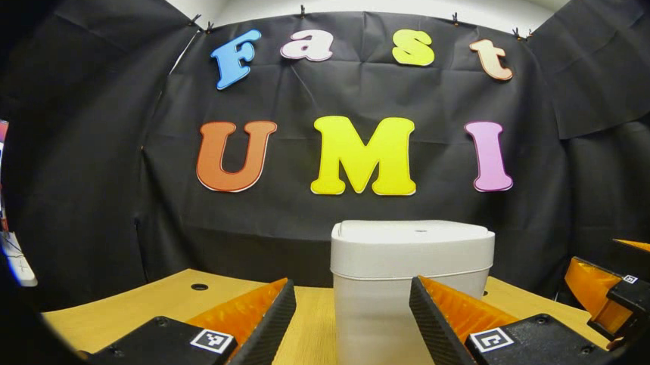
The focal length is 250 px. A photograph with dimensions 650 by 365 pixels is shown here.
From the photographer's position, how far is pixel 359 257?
209mm

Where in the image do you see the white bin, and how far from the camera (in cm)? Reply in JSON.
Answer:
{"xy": [400, 304], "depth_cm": 20.1}

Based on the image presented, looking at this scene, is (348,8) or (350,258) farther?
(348,8)

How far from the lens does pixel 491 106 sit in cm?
72.7

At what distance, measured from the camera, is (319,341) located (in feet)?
1.226

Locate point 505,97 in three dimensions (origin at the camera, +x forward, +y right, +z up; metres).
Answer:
(0.696, 0.690, 0.384)

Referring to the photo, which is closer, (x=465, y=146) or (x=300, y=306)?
(x=300, y=306)

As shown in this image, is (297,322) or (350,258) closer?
(350,258)

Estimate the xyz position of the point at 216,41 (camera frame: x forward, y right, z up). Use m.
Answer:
(0.881, -0.546, 0.751)

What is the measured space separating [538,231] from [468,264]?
0.711 meters

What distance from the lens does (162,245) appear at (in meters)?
0.719

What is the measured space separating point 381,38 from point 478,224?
92.6 centimetres

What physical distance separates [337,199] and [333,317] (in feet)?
1.309

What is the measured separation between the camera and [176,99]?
0.789 metres

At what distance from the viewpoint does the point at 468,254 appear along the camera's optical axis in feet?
0.645

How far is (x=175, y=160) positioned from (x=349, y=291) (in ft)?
2.688

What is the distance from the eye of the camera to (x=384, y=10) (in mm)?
871

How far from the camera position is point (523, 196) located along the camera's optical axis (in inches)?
25.04
